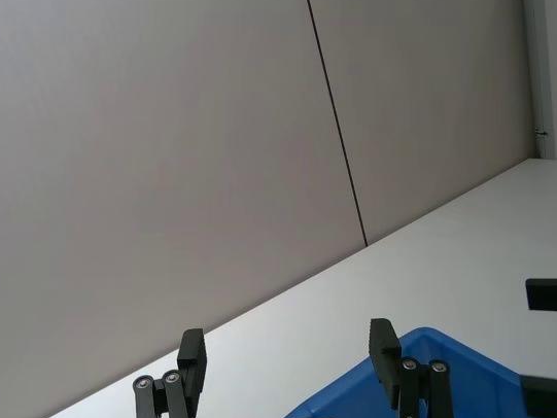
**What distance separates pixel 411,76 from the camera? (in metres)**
0.650 metres

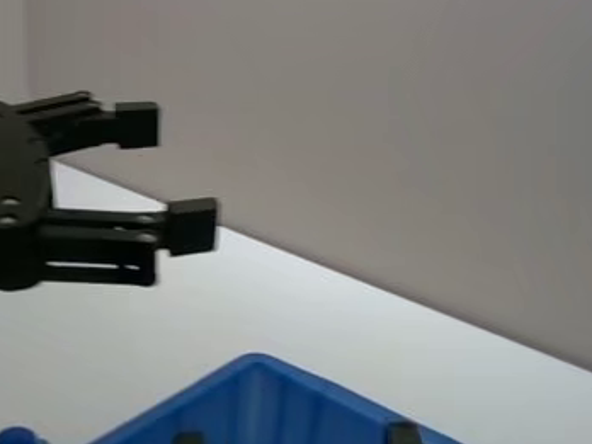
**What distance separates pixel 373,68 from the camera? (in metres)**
0.615 metres

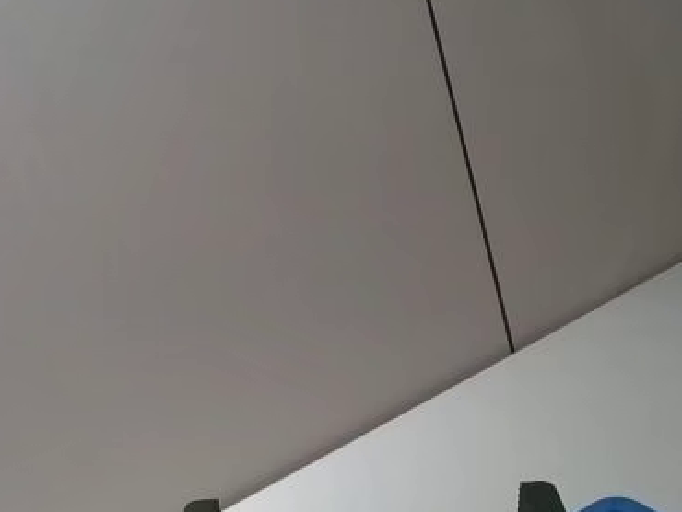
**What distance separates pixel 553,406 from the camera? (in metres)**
0.556 metres

